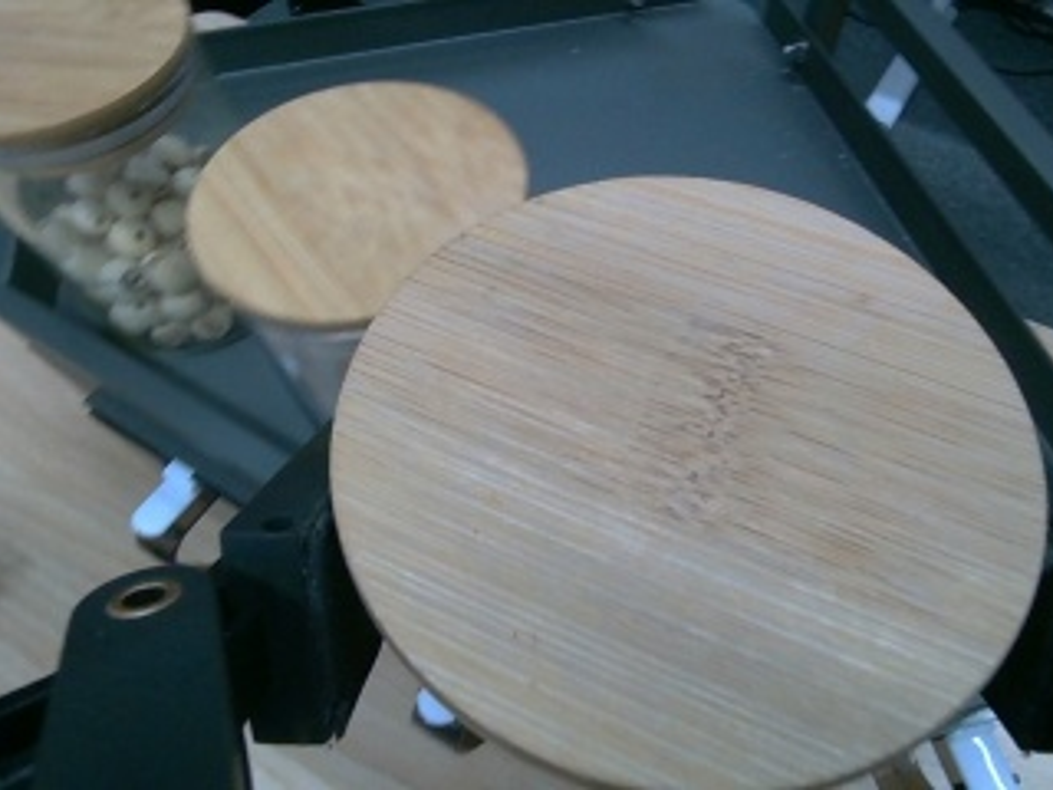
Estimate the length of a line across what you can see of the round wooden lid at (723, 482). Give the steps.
Real size ≈ 6.5 cm
Edges: (333, 482), (1041, 482)
Apparent size = 1041 - 333 = 708 px
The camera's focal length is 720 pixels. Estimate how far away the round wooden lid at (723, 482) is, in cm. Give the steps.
Depth = focal length · real size / apparent size = 720 · 6.5 / 708 = 6.6 cm
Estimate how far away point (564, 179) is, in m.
0.27
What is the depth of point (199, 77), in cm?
17.9
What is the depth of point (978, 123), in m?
0.21
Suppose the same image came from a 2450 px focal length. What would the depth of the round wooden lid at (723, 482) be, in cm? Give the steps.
Depth = focal length · real size / apparent size = 2450 · 6.5 / 708 = 22.5 cm
